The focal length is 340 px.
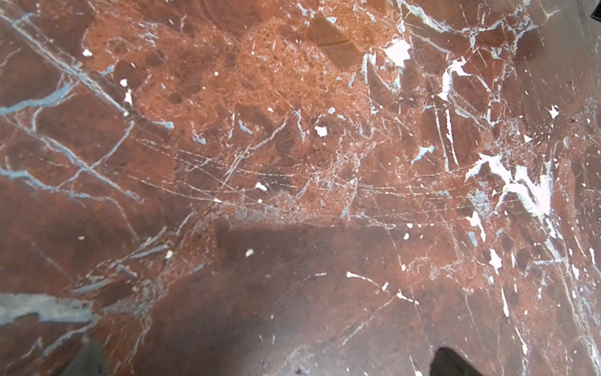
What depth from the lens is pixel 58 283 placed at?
0.325ft

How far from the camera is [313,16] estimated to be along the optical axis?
17.5 cm

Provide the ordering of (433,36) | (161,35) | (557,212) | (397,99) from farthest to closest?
(557,212), (433,36), (397,99), (161,35)

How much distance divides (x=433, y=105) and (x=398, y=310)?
4.44 inches

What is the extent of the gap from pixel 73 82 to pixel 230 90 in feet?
0.193

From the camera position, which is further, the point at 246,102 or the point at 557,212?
the point at 557,212

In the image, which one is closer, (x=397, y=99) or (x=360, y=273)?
(x=360, y=273)

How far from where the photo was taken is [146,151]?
0.120 metres

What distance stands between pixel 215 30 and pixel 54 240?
0.099 meters

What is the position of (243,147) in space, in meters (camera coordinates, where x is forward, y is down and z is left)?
(0.141, -0.016, 0.024)

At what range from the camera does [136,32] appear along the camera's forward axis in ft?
0.411

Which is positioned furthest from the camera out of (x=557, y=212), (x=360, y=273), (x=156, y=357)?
(x=557, y=212)

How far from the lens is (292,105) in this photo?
0.157m

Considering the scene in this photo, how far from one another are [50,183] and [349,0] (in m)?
0.170

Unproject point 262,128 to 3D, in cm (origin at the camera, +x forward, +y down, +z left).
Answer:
(14.7, -2.4, 1.7)

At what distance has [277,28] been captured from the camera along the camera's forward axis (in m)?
0.161

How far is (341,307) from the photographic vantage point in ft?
0.494

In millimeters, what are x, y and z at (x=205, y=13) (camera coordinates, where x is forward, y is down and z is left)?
(142, -71, 42)

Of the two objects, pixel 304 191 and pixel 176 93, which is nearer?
pixel 176 93

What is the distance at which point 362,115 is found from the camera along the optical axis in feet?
0.587

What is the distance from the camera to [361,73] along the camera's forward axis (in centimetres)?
18.4

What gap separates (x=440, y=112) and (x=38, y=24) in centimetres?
20.2
